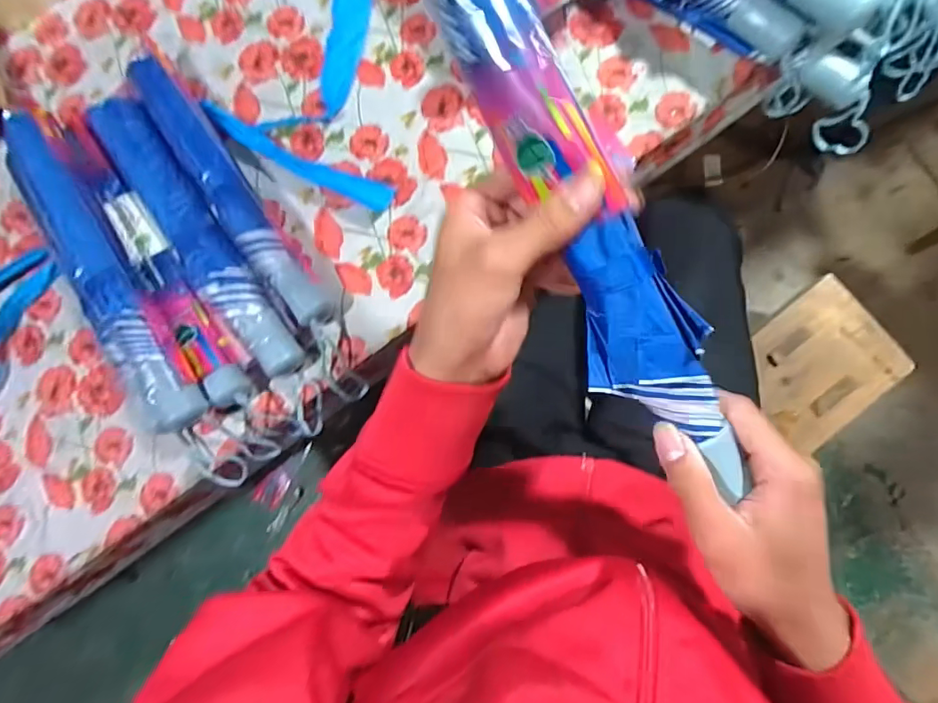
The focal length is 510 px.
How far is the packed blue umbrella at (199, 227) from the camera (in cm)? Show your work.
Endpoints: (101, 102), (286, 373)
Actual span ~ 32.6 cm
Span in pixels = sqrt((286 - 101)**2 + (373 - 102)**2) = 328 px
Depth = focal length * actual span / span in pixels = 510 * 32.6 / 328 = 50.7 cm
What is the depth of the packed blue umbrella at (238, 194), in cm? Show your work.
Endpoints: (137, 59), (315, 322)
Actual span ~ 32.3 cm
Span in pixels = sqrt((315 - 137)**2 + (322 - 59)**2) = 318 px
Depth = focal length * actual span / span in pixels = 510 * 32.3 / 318 = 51.8 cm
